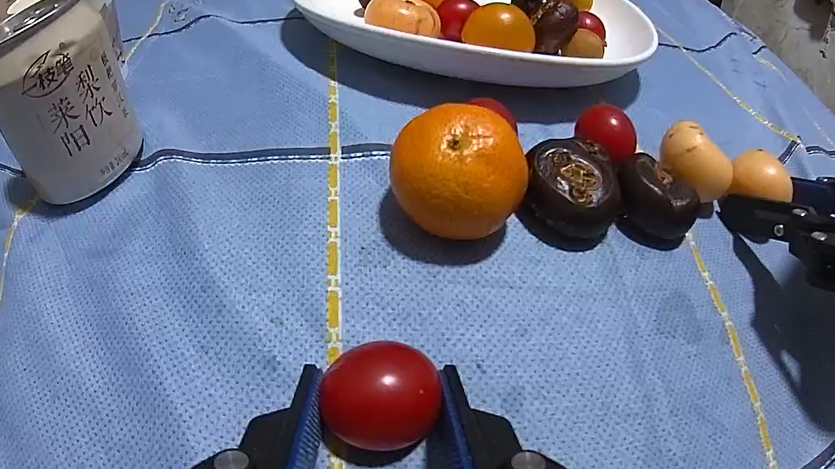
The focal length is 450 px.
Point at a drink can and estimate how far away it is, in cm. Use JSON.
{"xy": [60, 113], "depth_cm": 13.7}
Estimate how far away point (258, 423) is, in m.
0.095
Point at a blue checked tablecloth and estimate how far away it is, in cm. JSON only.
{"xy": [168, 301], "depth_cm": 14.5}
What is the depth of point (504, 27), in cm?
19.8
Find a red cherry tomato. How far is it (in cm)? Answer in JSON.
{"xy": [382, 397], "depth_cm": 10.1}
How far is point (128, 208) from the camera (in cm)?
17.2
